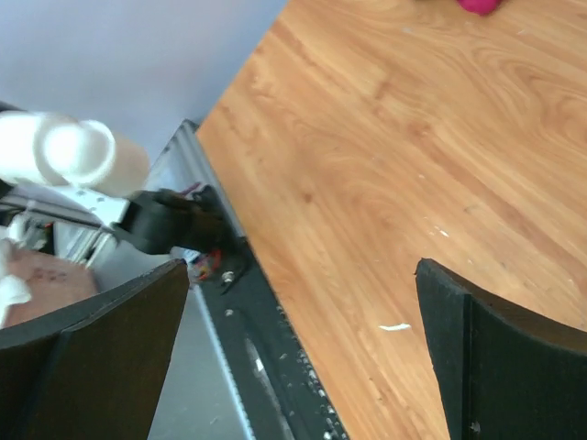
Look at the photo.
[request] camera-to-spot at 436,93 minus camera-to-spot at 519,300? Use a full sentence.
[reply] With the spot at 519,300 set to zero depth, the spot at 436,93 sits at 4.4 inches.
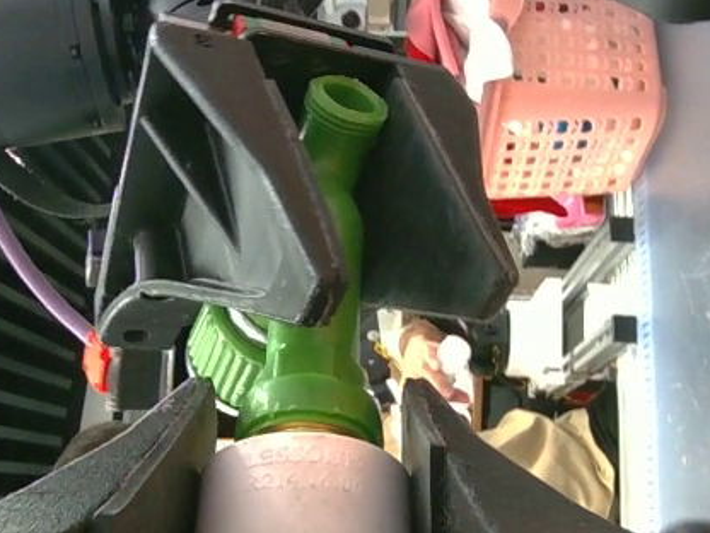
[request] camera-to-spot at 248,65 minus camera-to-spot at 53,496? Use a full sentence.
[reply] With the spot at 53,496 set to zero depth, the spot at 248,65 sits at 2.8 inches.
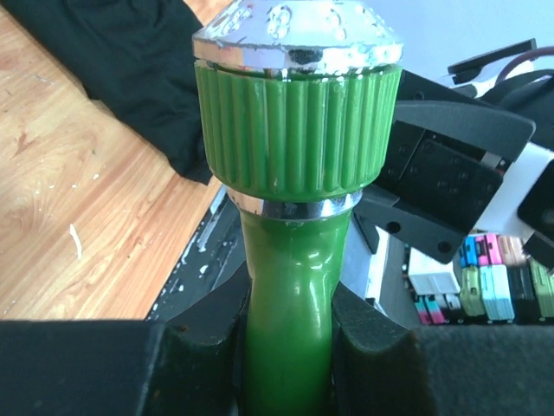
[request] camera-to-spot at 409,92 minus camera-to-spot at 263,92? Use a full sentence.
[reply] With the spot at 263,92 set to zero depth, the spot at 409,92 sits at 5.4 inches.
